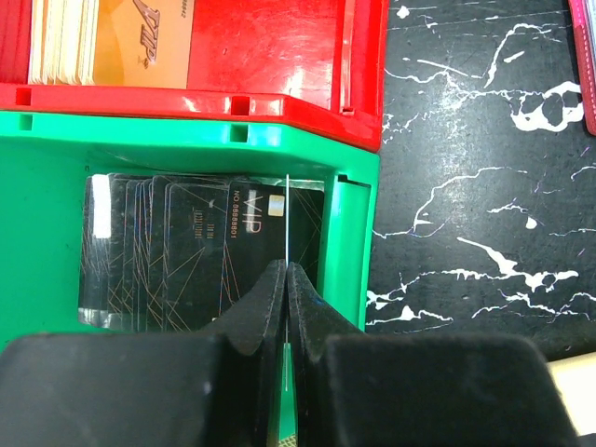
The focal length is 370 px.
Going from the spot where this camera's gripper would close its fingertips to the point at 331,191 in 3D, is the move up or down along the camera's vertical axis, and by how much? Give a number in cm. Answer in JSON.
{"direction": "up", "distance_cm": 3.4}

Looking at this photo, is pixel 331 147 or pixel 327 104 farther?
pixel 327 104

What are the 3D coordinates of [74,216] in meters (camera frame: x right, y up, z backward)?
(-0.125, 0.006, -0.208)

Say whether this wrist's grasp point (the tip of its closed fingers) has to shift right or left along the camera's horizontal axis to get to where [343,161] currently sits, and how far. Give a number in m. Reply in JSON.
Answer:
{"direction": "right", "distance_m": 0.024}

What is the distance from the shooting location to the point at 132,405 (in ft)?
0.10

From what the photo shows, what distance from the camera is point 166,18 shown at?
0.653ft

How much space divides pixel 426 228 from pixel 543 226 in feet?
0.20

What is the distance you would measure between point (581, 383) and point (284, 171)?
17.1cm

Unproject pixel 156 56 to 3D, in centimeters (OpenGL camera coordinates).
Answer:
(-7.3, 9.3, -19.7)

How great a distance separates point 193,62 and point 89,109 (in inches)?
3.61

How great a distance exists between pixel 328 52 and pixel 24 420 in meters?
0.21

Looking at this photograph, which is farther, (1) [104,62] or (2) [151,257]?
(2) [151,257]

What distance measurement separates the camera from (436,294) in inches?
7.96

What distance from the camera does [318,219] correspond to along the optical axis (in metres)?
0.20

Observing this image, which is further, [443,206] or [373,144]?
[443,206]

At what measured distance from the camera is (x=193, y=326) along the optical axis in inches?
7.60

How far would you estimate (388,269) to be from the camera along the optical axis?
20.5cm

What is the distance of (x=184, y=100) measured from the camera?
0.14m

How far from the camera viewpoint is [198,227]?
0.635ft

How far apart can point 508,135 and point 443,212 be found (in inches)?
2.14

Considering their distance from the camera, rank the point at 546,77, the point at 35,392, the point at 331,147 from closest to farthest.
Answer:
the point at 35,392, the point at 331,147, the point at 546,77

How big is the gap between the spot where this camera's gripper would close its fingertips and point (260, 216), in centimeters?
5.1

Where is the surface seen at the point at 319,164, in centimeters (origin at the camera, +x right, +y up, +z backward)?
(1.2, 2.6, -15.2)

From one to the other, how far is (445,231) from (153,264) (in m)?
0.16

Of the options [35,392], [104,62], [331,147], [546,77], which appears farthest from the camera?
[546,77]

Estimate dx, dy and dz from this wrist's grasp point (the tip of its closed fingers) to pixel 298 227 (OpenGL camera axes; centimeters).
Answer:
(0.6, 1.8, -4.7)

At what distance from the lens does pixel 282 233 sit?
194 mm
